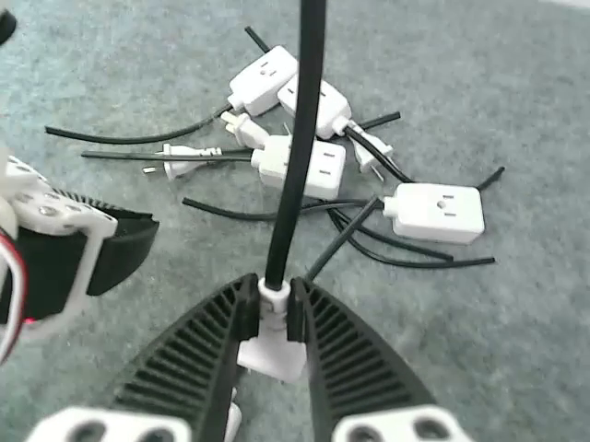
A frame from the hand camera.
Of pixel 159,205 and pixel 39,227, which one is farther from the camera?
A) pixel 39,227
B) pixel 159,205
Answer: B
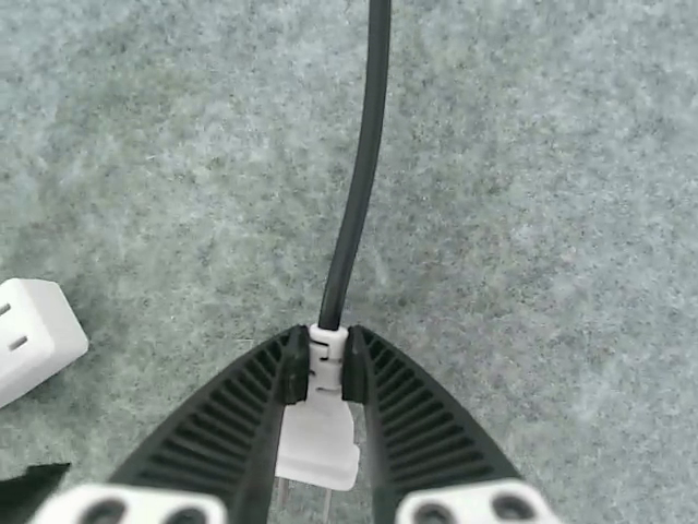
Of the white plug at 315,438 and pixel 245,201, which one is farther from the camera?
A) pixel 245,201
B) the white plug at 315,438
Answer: A
